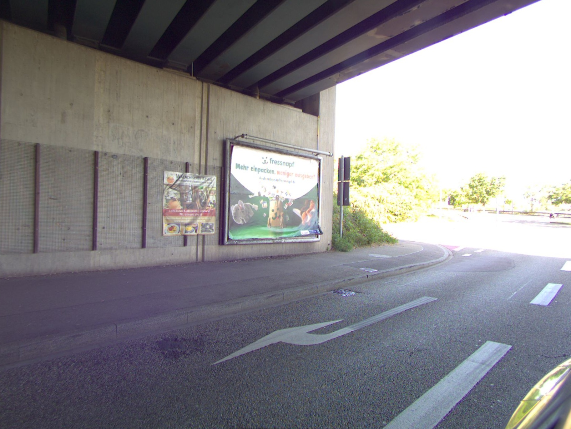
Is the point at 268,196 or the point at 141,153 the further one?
the point at 268,196

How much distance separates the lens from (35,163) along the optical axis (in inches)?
251

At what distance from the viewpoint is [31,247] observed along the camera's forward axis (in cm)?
635

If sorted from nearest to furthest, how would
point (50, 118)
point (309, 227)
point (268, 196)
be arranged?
point (50, 118) → point (268, 196) → point (309, 227)

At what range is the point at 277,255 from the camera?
10609 mm

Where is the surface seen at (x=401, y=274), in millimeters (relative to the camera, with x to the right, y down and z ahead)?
(2994, 1497, 9437)

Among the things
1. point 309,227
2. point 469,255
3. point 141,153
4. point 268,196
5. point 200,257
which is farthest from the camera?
point 469,255

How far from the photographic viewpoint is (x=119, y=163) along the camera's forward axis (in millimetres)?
7472

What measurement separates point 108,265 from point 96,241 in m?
0.59

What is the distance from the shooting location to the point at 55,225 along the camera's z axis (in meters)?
6.64

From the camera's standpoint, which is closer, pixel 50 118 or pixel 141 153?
pixel 50 118

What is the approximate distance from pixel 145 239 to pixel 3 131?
3290mm

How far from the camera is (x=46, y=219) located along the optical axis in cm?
654

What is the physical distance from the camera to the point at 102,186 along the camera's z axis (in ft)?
23.7

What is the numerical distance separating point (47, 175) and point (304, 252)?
7519 mm

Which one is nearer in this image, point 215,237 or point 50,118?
point 50,118

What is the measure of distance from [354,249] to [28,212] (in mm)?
9938

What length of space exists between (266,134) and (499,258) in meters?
9.68

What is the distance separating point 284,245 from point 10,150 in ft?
23.9

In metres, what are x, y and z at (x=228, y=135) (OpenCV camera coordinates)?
(-1.54, -2.04, 9.47)

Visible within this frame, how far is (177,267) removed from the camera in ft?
26.0

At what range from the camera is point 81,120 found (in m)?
6.91

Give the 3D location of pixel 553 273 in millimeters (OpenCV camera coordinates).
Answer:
(7152, 1514, 10044)
